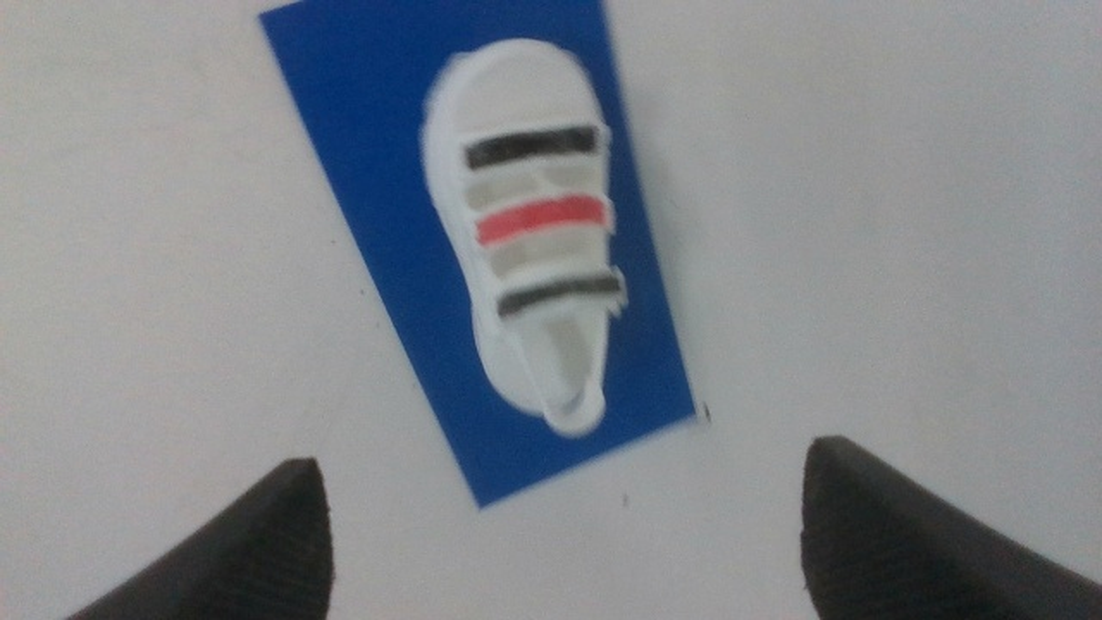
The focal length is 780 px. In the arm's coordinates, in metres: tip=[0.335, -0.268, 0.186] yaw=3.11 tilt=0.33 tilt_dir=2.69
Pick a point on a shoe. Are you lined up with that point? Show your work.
Shoe: pixel (529, 241)
Where the gripper would land: (413, 185)
Gap right in the picture ≈ 0.025 m
Gap up in the picture ≈ -0.004 m
Picture right, in the arm's axes = (cos(yaw), sin(yaw)) = (cos(3.11), sin(3.11)) = (-1.000, 0.032)
Picture up, in the arm's axes = (-sin(yaw), cos(yaw)) = (-0.032, -1.000)
Move = gap right * picture right + gap up * picture up = 0.025 * (-1.000, 0.032) + (-0.004) * (-0.032, -1.000) = (-0.025, 0.005) m
New position = tip + move = (0.335, -0.268) + (-0.025, 0.005) = (0.310, -0.263) m
Length of the move = sqrt((-0.025)^2 + 0.005^2) = 0.025 m
Lined up (within 0.02 m)? 0.025 >= 0.02, so no
